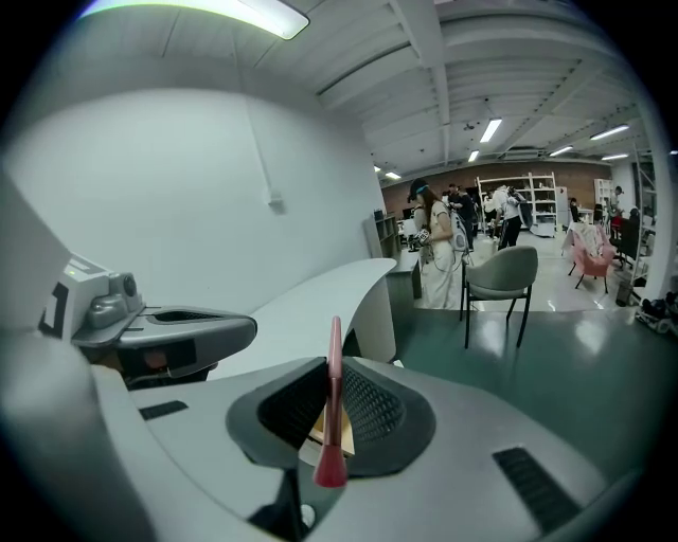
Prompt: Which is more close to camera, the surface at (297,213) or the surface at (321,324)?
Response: surface at (321,324)

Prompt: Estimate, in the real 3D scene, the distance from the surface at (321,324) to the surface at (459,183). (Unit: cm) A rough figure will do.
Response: 595

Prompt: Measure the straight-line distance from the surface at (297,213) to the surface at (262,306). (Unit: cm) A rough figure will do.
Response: 65

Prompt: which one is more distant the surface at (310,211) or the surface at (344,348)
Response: surface at (344,348)

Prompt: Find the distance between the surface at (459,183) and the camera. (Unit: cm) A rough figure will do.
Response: 384

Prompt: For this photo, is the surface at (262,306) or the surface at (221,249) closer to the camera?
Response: surface at (221,249)

